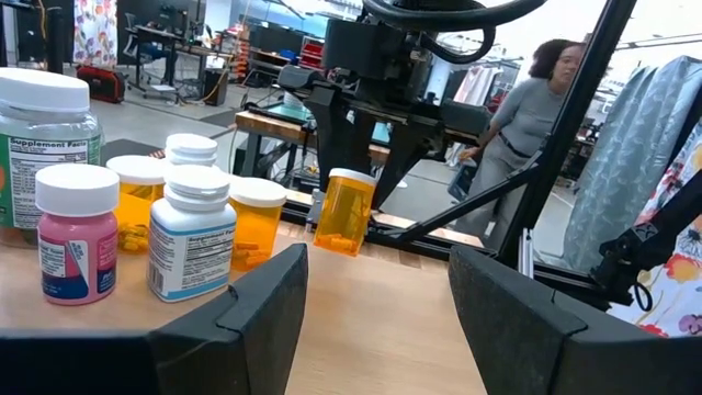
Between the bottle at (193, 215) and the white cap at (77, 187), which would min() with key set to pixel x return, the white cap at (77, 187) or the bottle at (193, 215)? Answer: the white cap
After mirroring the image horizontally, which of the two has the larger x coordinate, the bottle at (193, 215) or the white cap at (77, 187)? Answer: the white cap
